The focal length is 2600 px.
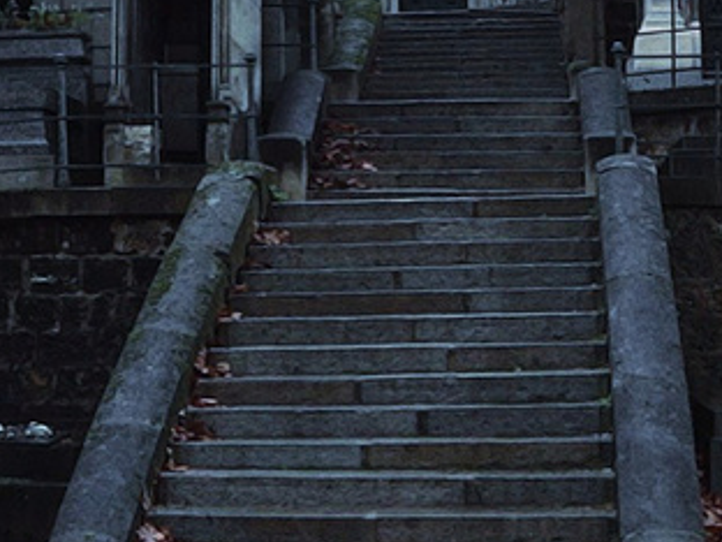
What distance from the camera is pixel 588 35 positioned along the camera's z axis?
2010 cm

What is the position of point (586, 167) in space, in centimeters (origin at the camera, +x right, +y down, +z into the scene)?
(128, -58, 1474)

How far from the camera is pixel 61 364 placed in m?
14.5

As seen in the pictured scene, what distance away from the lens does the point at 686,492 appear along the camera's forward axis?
30.6ft

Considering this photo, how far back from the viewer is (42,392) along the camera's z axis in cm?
1445

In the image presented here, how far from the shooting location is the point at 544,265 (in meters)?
12.9

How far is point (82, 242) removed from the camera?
14498 mm

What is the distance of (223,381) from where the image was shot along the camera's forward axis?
11366 mm

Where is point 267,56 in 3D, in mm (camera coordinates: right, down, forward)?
(-663, -1512, 18349)

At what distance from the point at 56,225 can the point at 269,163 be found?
1241mm

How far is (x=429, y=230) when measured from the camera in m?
13.5

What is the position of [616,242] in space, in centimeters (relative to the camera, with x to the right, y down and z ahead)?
(121, -14, 1233)

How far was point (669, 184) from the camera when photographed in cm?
1422
